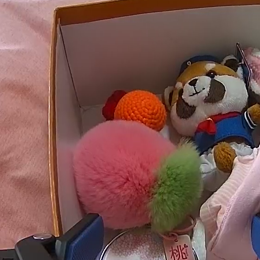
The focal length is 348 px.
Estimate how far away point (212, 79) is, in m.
0.281
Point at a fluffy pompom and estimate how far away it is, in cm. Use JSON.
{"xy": [122, 178], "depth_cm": 21.5}
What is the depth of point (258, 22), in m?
0.302
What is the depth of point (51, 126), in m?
0.175
